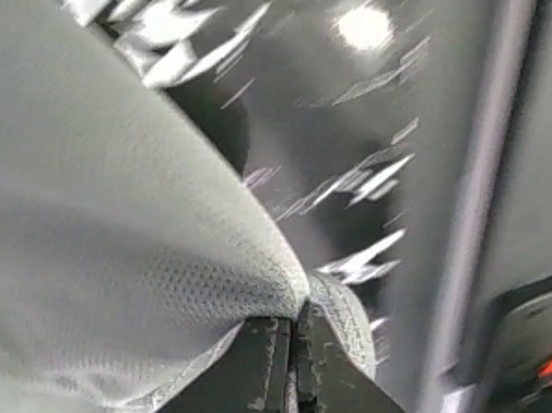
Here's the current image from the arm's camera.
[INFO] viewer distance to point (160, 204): 0.15 m
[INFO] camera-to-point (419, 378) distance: 0.33 m
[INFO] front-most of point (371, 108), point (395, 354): point (371, 108)
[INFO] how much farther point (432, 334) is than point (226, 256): 0.16 m
